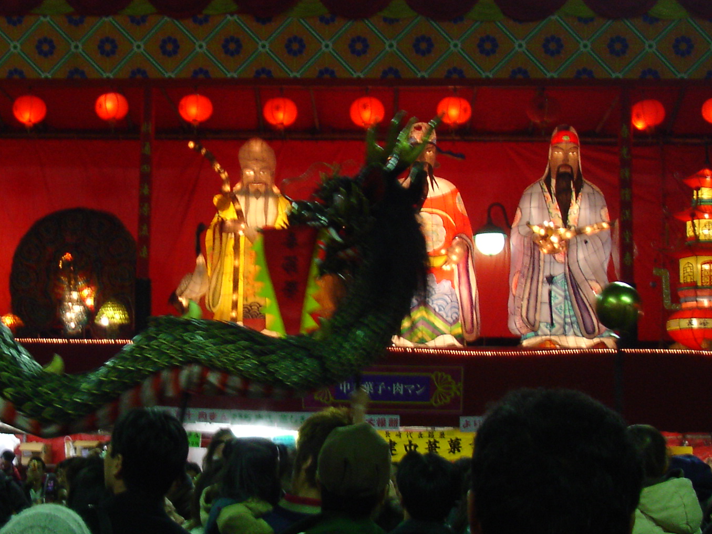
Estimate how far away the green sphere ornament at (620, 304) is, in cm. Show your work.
Endpoints: (618, 280), (618, 333)
Actual size ≈ 34.0 cm
Apparent size = 333 - 280 = 53 px
Focal length ≈ 1130 px
Distance = focal length × actual size / apparent size = 1130 × 34.0 / 53 = 724.9 cm
